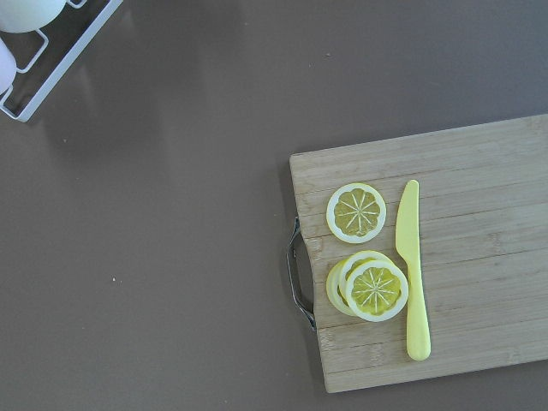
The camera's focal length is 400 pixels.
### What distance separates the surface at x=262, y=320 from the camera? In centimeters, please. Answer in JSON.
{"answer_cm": 40.7}

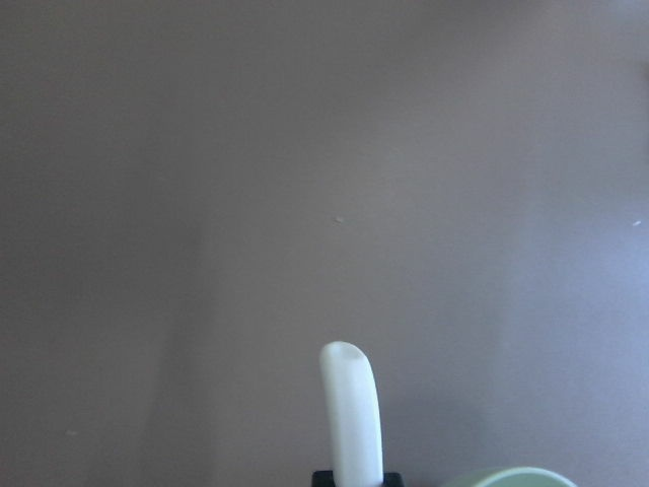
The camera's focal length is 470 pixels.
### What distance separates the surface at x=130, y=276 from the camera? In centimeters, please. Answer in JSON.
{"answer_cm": 24.1}

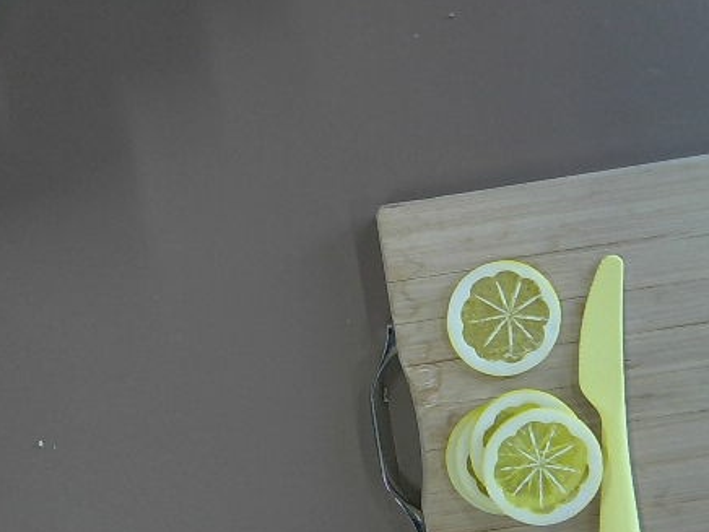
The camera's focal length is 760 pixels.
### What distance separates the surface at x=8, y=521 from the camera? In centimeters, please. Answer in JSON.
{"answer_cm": 39.9}

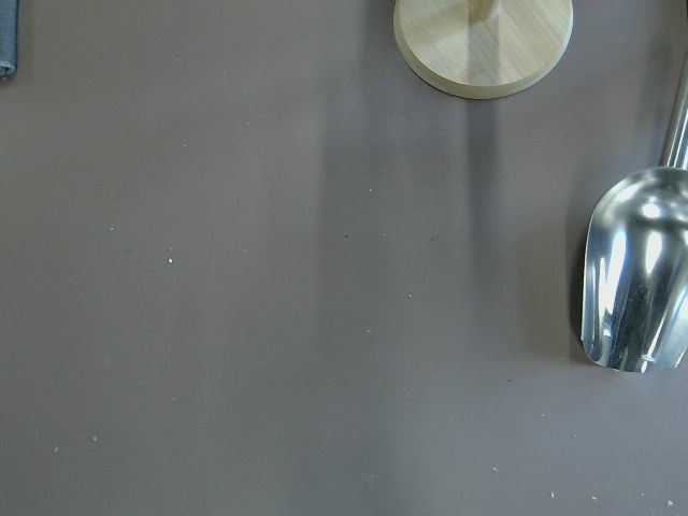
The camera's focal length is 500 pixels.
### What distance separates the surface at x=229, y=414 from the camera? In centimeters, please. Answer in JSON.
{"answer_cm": 39.0}

